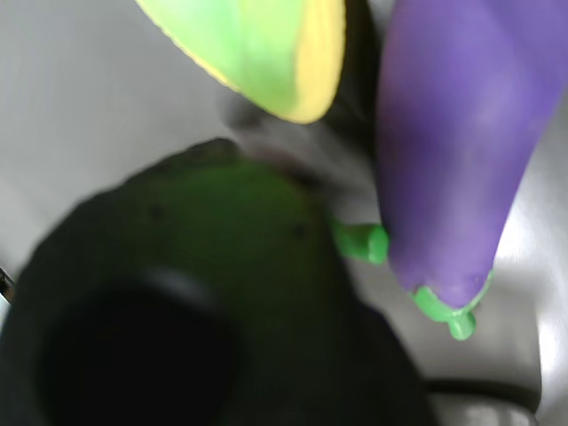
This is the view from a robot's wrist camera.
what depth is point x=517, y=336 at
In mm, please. That's 149 mm.
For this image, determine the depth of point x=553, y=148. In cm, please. Looks like 9.3 cm.
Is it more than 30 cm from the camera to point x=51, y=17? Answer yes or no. no
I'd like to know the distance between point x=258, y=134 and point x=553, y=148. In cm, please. Looks like 10.2 cm.
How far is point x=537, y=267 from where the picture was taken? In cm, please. Maybe 12.2 cm.
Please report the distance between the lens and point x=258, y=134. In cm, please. That's 12.9 cm.
